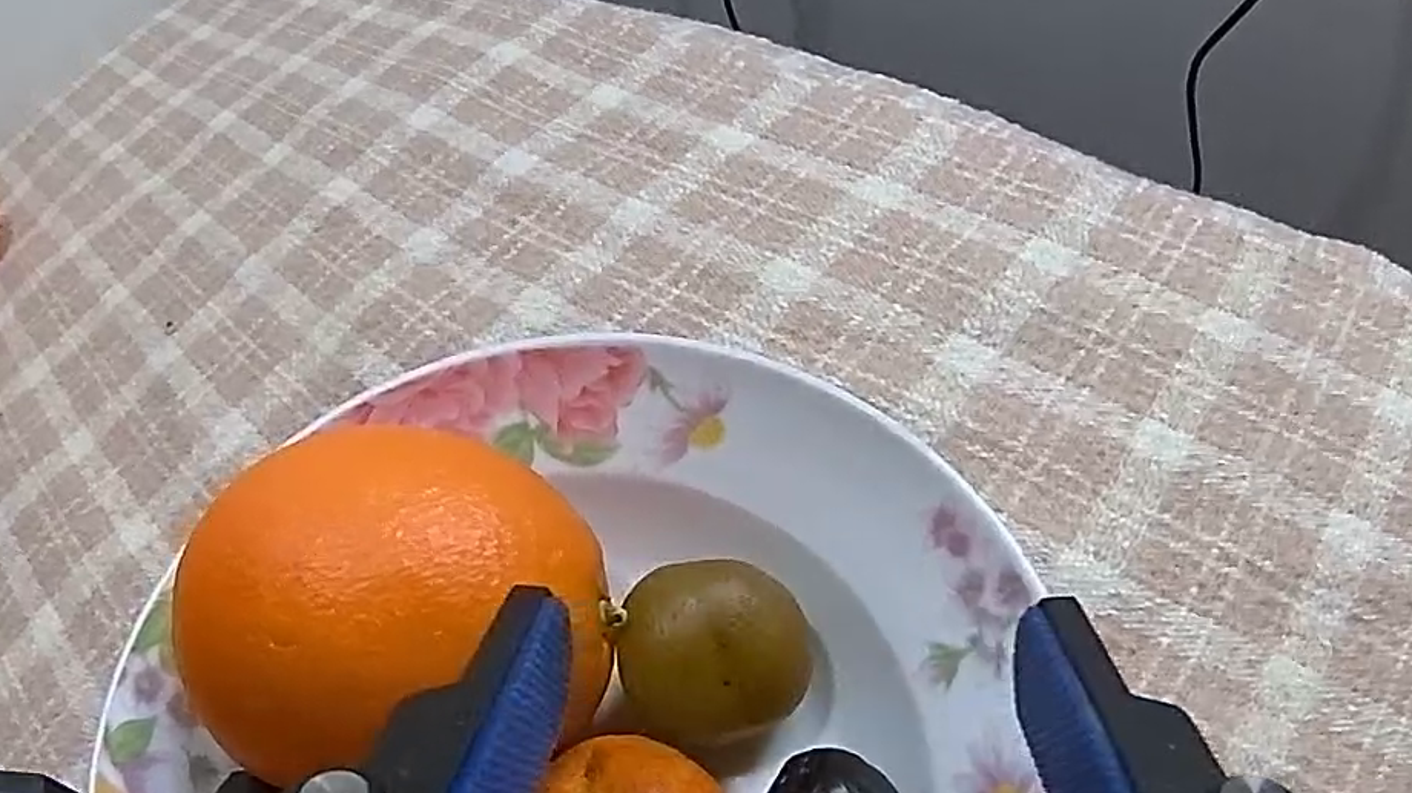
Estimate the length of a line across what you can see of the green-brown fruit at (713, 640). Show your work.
Actual size: about 3.2 cm
Endpoints: (704, 560), (727, 747)
Size in pixels = sqrt((727 - 704)^2 + (747 - 560)^2) = 188 px
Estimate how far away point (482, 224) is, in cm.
25.8
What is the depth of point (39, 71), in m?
0.36
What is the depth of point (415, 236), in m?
0.26
